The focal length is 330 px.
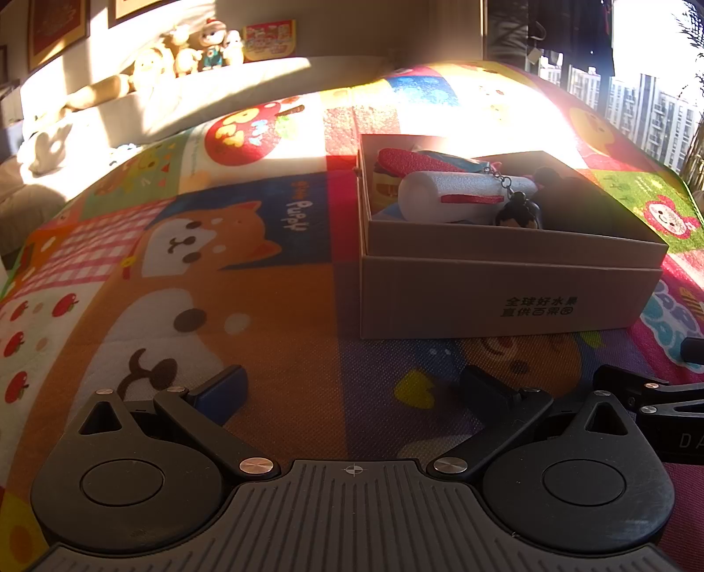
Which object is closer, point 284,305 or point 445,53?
point 284,305

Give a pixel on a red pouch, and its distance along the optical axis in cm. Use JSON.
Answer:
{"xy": [413, 161], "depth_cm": 16.5}

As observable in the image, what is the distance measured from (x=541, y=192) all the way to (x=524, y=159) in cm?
10.9

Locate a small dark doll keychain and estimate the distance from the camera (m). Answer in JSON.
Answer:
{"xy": [519, 214], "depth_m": 0.163}

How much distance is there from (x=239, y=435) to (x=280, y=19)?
5.506 ft

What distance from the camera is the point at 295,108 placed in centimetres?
38.9

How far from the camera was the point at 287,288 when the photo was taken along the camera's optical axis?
0.21 meters

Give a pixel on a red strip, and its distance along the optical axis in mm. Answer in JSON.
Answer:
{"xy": [457, 196], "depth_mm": 139}

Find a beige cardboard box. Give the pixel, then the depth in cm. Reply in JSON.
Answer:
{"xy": [506, 295], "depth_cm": 14.4}

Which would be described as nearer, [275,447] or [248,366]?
[275,447]

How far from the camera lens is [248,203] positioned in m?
0.33

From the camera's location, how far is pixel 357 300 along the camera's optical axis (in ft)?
0.66

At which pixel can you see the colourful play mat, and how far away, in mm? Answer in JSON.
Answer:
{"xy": [229, 273], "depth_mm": 225}

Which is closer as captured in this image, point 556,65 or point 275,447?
point 275,447

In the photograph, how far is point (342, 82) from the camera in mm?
1155

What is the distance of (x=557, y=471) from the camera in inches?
2.04

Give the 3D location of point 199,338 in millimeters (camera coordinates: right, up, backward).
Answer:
(-89, -28, -175)

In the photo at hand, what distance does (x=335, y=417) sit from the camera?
138 millimetres

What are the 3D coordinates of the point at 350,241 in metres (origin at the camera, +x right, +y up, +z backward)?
(-0.002, 0.039, -0.259)

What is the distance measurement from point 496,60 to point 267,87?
38.06 inches

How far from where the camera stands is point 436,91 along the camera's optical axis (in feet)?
1.30

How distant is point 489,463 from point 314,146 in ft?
1.29
